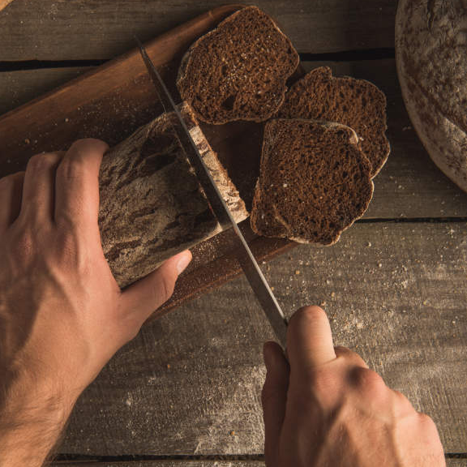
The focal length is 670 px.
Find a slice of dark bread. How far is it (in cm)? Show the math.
Pixel: (310, 181)
Endpoints: (292, 239), (328, 122)
Apparent size = sqrt((328 - 292)^2 + (239 - 122)^2) = 122 px
True size: about 8.3 cm
Distance = focal length * true size / apparent size = 670 * 8.3 / 122 = 45.6 cm
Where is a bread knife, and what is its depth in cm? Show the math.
Pixel: (220, 207)
Endpoints: (138, 41), (284, 344)
Apparent size = sqrt((284 - 138)^2 + (344 - 41)^2) = 336 px
True size: about 20.5 cm
Distance = focal length * true size / apparent size = 670 * 20.5 / 336 = 40.9 cm
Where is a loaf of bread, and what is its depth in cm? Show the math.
Pixel: (156, 199)
Endpoints: (119, 284), (191, 115)
Apparent size = sqrt((191 - 119)^2 + (284 - 115)^2) = 184 px
True size: about 11.5 cm
Distance = focal length * true size / apparent size = 670 * 11.5 / 184 = 41.9 cm
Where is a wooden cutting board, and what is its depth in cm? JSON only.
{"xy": [112, 123], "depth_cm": 47.3}
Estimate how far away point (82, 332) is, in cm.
42.9
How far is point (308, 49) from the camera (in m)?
0.48
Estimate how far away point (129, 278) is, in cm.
44.1
